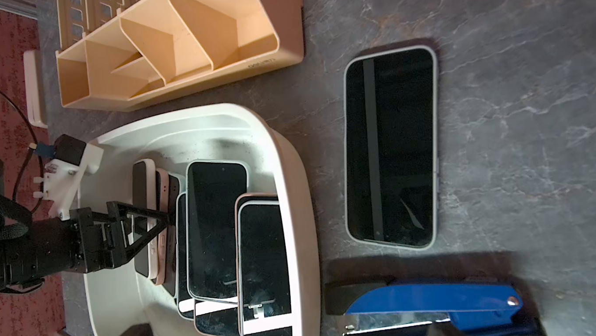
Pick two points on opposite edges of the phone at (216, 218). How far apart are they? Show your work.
Actual span ~ 14.8 cm
Edges: (215, 300), (217, 161)
Apparent span = sqrt((217 - 215)**2 + (300 - 161)**2) = 139 px
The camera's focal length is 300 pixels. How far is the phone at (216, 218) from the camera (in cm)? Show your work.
Distance = focal length * actual span / apparent span = 300 * 14.8 / 139 = 31.9 cm
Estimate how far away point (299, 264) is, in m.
0.222
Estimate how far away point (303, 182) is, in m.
0.276
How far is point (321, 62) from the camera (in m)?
0.285
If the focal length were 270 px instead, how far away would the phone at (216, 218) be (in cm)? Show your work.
Distance = focal length * actual span / apparent span = 270 * 14.8 / 139 = 28.7 cm
